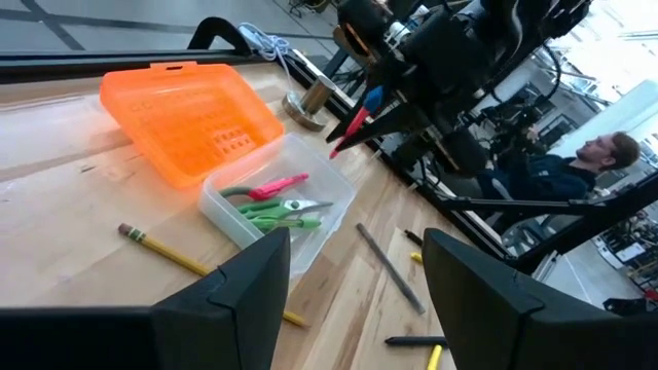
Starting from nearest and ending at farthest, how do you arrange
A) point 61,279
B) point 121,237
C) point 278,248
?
point 278,248
point 61,279
point 121,237

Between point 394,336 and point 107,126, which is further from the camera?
point 394,336

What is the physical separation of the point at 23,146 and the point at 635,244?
6.000 metres

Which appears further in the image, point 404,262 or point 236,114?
point 404,262

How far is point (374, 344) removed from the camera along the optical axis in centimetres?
35.9

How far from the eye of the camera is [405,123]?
0.289 meters

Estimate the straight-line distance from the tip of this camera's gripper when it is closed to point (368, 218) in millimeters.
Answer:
430

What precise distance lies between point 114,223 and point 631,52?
19.117 ft

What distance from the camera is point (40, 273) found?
216mm

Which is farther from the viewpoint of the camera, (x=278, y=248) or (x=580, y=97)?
(x=580, y=97)

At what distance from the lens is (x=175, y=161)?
0.345 m

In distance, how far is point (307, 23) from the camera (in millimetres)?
5059

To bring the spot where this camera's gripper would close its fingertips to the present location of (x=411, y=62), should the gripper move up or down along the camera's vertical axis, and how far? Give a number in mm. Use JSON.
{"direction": "up", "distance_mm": 123}

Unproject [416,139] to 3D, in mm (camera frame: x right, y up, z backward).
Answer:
(188, 108, -734)

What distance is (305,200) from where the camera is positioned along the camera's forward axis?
448mm

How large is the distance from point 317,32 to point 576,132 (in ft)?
12.806

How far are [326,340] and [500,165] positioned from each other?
1.829 meters

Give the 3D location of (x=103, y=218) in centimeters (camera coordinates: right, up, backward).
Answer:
(-18.4, -2.4, -26.6)

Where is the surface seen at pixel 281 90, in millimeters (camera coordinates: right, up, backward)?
(-100, 193, -661)

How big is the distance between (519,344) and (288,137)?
445 mm

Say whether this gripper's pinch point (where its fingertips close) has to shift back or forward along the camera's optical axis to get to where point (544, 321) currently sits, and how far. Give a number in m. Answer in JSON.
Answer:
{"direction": "back", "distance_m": 0.055}

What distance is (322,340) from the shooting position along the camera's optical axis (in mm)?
321

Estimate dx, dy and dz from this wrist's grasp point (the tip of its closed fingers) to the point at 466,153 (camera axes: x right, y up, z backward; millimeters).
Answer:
(104, 48, -172)

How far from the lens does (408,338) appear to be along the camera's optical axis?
0.389 metres

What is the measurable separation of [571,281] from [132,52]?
424.5 centimetres

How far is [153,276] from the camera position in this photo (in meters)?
0.261

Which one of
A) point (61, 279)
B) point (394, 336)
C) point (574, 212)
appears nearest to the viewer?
point (61, 279)
